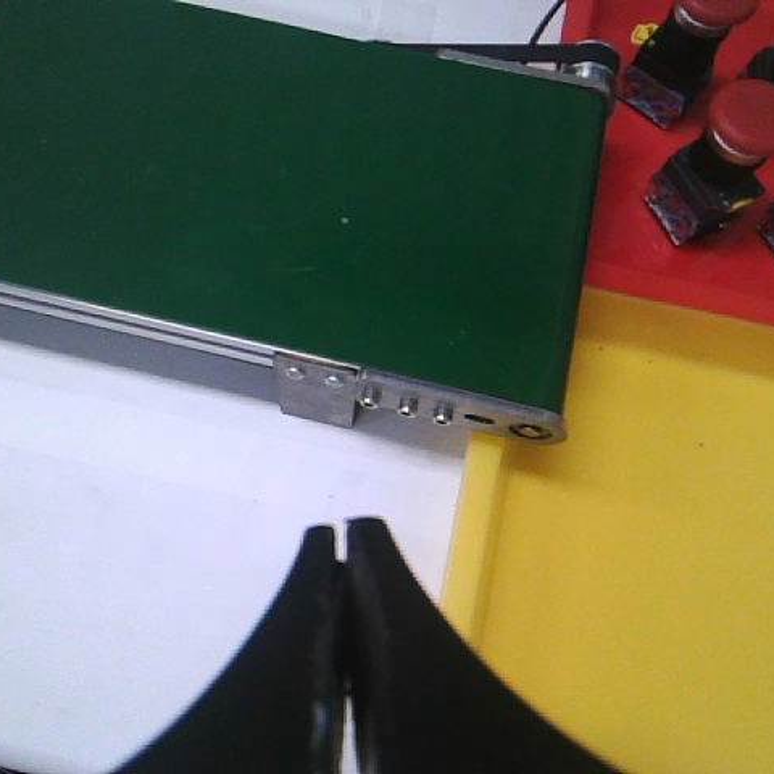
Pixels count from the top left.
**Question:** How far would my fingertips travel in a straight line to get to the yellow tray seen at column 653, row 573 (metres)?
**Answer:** 0.263 m.

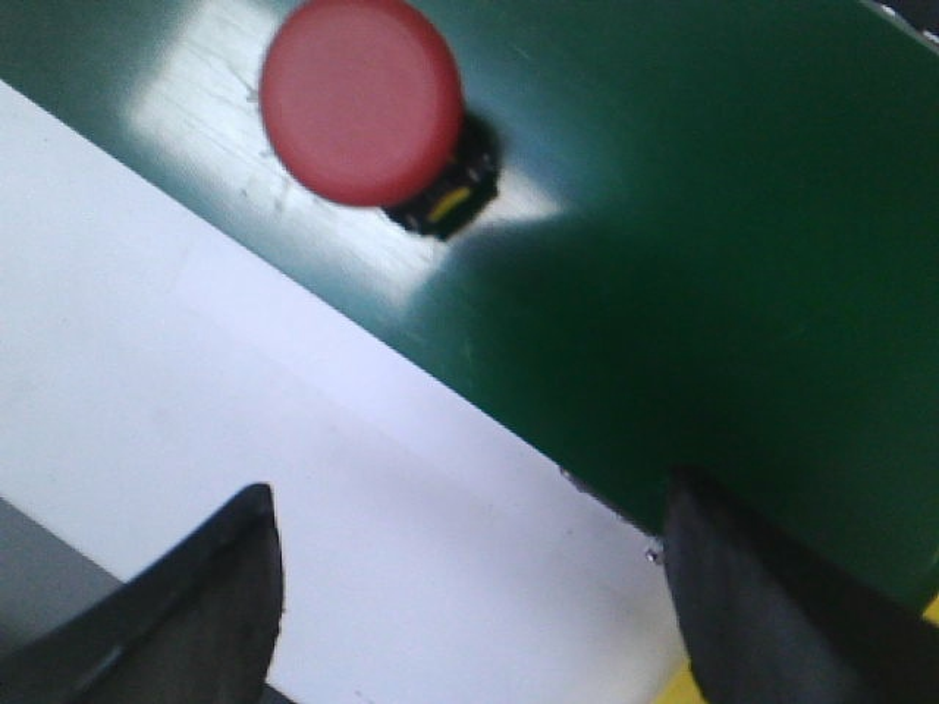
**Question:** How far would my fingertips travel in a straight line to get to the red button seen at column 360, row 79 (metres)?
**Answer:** 0.074 m.

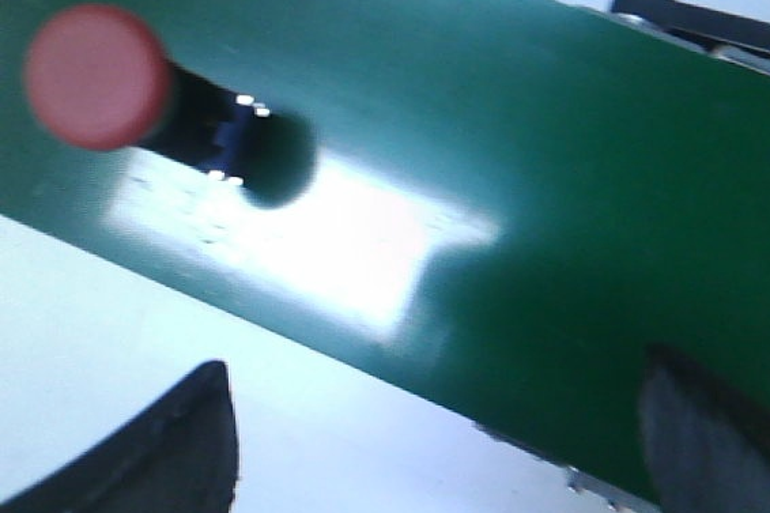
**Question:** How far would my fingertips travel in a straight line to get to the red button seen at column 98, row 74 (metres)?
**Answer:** 0.108 m.

